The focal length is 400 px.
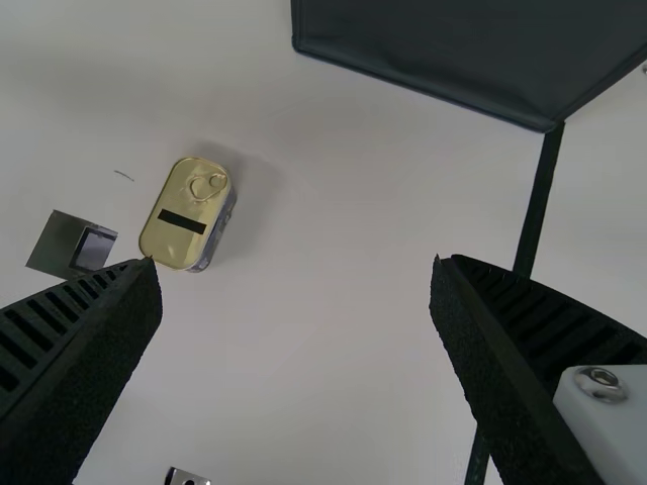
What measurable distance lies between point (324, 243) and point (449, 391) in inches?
7.28

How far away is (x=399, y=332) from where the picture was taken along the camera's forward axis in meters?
0.381

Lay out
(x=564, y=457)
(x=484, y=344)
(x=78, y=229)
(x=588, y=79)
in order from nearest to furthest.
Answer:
(x=564, y=457) → (x=484, y=344) → (x=588, y=79) → (x=78, y=229)

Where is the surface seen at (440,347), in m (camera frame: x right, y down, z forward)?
(0.111, 0.101, 0.380)

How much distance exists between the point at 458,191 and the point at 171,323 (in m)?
0.314

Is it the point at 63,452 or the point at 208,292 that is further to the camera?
the point at 208,292

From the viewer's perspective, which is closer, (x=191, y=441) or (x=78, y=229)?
(x=191, y=441)

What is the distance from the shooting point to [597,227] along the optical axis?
0.407 m

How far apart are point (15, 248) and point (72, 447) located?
404 millimetres

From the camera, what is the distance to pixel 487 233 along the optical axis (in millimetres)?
402

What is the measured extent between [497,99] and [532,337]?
1.286 feet

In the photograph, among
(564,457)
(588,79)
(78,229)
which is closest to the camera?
(564,457)

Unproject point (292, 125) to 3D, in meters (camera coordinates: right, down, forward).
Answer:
(-0.033, -0.122, 0.416)

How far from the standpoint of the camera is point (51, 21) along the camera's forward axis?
429 mm

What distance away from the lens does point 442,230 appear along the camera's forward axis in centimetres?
40.1

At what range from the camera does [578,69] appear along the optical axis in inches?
13.17

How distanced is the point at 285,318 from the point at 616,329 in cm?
32.2

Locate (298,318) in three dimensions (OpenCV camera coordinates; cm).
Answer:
(-2.4, 7.3, 38.0)

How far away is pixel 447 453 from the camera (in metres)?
0.363

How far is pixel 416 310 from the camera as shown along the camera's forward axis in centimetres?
38.6

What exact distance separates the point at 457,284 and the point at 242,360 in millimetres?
310

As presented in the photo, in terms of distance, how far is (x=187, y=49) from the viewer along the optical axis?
42.8 centimetres

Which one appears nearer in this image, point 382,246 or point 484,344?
point 484,344
